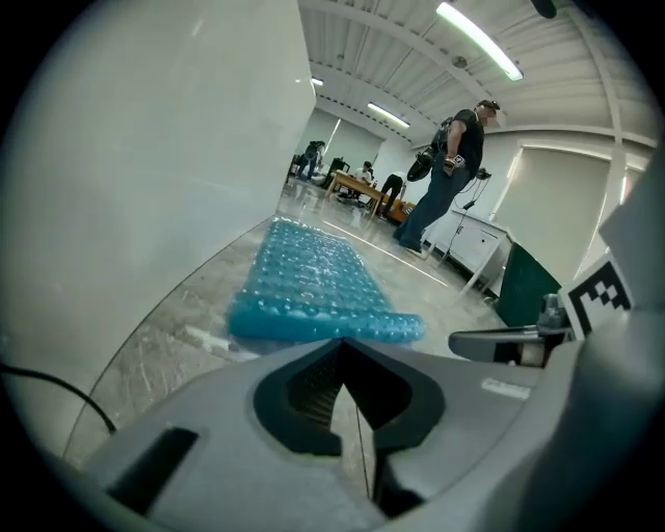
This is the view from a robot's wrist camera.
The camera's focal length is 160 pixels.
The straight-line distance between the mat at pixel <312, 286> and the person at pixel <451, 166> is 137.6 centimetres.
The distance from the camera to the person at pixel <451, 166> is 95.2 centimetres.
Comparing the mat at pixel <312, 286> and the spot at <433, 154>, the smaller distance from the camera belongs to the mat at pixel <312, 286>.
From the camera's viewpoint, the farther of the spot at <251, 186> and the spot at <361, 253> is the spot at <361, 253>.
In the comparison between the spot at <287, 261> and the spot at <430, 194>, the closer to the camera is the spot at <287, 261>.
